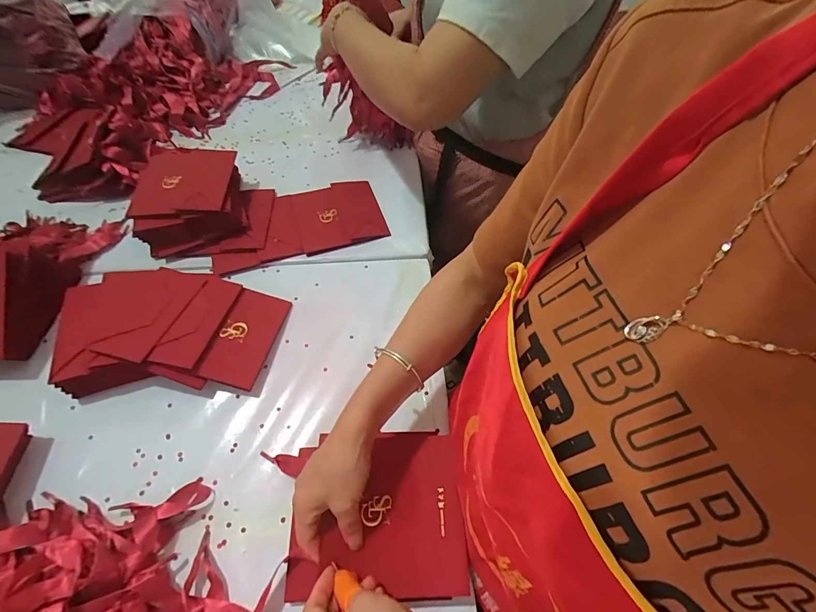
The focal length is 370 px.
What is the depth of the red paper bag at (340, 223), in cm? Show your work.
Endpoints: (296, 228), (379, 207)
Actual size ≈ 14.3 cm
Size in the image = √((379 - 296)² + (228 - 207)²) = 86 px
Depth = focal length · actual size / size in the image = 370 · 14.3 / 86 = 61.5 cm
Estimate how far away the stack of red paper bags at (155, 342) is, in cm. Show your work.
Endpoints: (56, 336), (282, 326)
Actual size ≈ 28.9 cm
Size in the image = √((282 - 56)² + (336 - 326)²) = 226 px
Depth = focal length · actual size / size in the image = 370 · 28.9 / 226 = 47.3 cm
